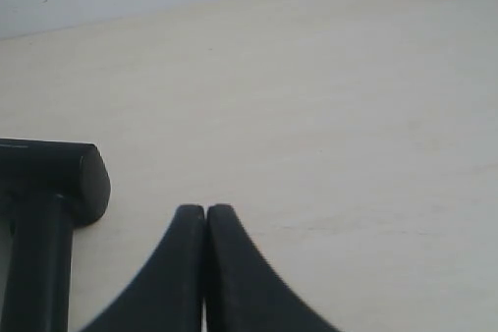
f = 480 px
How far forward must the end effector still travel before its fingertips draw level with the black barcode scanner (cm)? Roughly is fine. Number only.
20

Lateral shift needed to align the end effector with the black barcode scanner (cm)? Roughly is fine.
left: 10

